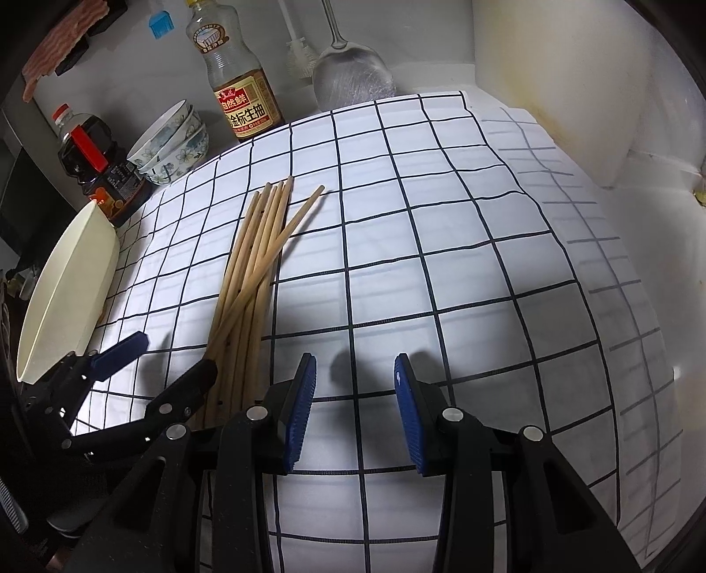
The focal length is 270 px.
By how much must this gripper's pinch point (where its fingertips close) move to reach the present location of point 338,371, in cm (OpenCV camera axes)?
(-1.0, 0.1, 1.0)

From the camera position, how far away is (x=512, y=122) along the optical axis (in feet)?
0.650

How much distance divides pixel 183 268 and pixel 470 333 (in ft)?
0.768

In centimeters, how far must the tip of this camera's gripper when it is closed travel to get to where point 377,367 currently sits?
1.3

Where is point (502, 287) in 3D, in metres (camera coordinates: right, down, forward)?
(0.084, -0.008, 0.138)

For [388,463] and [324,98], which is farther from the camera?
[324,98]

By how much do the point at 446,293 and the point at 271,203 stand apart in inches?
6.23

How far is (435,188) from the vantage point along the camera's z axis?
184mm

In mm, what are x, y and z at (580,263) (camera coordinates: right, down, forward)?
(148, -24, 132)

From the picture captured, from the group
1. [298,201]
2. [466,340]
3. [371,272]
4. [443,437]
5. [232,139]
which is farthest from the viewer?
[232,139]

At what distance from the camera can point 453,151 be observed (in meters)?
0.204

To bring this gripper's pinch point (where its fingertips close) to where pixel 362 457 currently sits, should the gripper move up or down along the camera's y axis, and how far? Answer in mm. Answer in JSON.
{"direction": "down", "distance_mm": 39}

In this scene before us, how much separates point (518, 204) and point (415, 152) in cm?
10.4

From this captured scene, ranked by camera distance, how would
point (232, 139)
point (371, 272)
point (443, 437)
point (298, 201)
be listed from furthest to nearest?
point (232, 139) → point (298, 201) → point (371, 272) → point (443, 437)

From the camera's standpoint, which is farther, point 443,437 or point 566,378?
point 566,378

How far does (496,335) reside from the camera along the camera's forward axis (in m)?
0.128

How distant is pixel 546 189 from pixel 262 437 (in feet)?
0.800

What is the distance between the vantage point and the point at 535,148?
18.9 cm

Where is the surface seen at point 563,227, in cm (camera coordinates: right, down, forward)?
(14.9, -5.2, 14.7)

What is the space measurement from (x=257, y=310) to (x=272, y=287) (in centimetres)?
1.9

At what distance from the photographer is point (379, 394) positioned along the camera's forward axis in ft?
0.424

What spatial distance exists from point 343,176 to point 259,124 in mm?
157

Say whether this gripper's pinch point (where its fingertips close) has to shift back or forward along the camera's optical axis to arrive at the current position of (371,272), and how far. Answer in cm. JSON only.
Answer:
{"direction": "forward", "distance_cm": 3.4}

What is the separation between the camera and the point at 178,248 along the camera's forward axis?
8.97 inches

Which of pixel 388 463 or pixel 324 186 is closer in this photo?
pixel 388 463

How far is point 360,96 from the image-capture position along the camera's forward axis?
0.799ft

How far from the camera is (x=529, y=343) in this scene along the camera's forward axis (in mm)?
120
